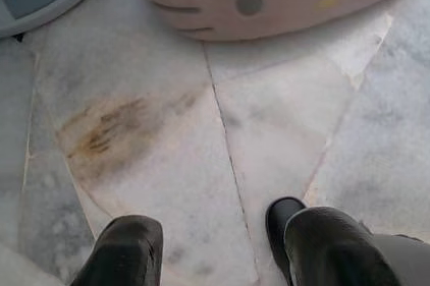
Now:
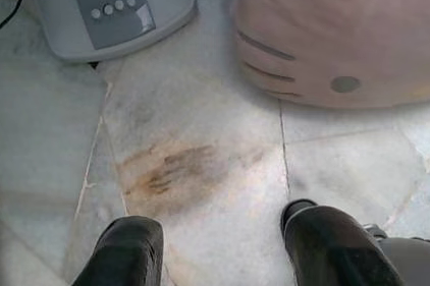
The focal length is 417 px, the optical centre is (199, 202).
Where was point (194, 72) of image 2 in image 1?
[116, 29]
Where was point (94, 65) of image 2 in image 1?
[19, 38]
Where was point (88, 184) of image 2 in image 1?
[30, 156]
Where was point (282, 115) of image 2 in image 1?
[208, 57]
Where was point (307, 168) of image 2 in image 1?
[239, 105]
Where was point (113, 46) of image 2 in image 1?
[32, 13]
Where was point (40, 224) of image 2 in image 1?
out of view
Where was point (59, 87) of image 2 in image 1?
out of view
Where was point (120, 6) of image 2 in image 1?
out of view
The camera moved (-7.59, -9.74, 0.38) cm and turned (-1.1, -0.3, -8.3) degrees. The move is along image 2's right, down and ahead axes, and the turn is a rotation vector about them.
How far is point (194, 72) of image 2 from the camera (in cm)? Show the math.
In image 1: (116, 29)
Lens distortion: small
With the camera's turn undone = (116, 29) rotated by (1.1, 0.3, 8.3) degrees = (144, 10)
Shift in y = 10 - 72 = -62 px
Pixels from centre = 10 - 202 = -192 px
Depth = (focal length * move down - pixels from centre * move ahead) / shift = (417 * (-9.74) - (-192) * 0.38) / (-62) = (-4061.58 - (-72.96)) / (-62) = -3988.62 / (-62) = 64.3 cm
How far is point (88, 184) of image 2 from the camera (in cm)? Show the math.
In image 1: (30, 156)
Lens distortion: small
With the camera's turn undone = (30, 156) rotated by (1.1, 0.3, 8.3) degrees = (41, 124)
Shift in y = 124 - 184 = -60 px
Pixels from centre = 124 - 202 = -78 px
Depth = (focal length * move down - pixels from centre * move ahead) / shift = (417 * (-9.74) - (-78) * 0.38) / (-60) = (-4061.58 - (-29.64)) / (-60) = -4031.94 / (-60) = 67.2 cm
